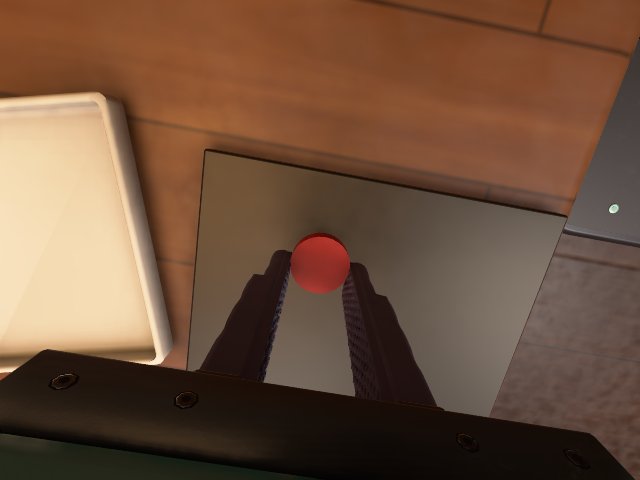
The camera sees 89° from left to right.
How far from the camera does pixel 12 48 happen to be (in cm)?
21.7

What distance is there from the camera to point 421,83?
0.221m

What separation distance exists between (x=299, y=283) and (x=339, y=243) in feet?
0.114

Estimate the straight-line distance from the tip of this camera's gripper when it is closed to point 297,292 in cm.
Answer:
4.7

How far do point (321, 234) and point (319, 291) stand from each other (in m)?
0.035

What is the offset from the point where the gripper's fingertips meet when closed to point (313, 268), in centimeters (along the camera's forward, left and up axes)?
(-1.2, 0.2, 0.5)

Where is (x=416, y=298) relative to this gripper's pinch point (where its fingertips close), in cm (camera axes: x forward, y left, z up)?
(4.1, -7.5, -2.3)

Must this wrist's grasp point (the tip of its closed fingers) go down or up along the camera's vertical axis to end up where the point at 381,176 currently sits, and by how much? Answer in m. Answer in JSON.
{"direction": "up", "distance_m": 0.068}

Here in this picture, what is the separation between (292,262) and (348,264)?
0.110ft

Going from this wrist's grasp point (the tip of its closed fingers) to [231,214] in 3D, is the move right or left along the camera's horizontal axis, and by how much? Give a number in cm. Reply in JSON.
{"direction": "left", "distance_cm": 6.1}

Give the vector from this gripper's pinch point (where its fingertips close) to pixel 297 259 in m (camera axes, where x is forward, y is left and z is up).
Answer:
(-0.013, 0.012, 0.010)

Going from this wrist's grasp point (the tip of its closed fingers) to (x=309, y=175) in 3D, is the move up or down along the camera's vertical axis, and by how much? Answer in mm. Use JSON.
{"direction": "up", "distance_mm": 66}

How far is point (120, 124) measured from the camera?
0.715 ft

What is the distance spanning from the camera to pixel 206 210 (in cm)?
23.1

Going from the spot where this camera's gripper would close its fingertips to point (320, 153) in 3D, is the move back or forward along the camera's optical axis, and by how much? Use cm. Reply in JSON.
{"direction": "forward", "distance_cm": 2.6}

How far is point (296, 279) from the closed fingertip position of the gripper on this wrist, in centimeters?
1.6

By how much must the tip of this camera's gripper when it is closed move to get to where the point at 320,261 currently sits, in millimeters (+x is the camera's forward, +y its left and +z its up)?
(-13, -2, 9)

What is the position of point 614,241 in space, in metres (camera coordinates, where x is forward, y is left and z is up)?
(0.740, -0.669, -0.003)

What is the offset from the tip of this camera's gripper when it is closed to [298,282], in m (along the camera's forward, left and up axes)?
(-0.009, 0.012, -0.004)

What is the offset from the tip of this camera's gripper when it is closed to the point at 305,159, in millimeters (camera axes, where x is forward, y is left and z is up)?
(28, 9, 80)
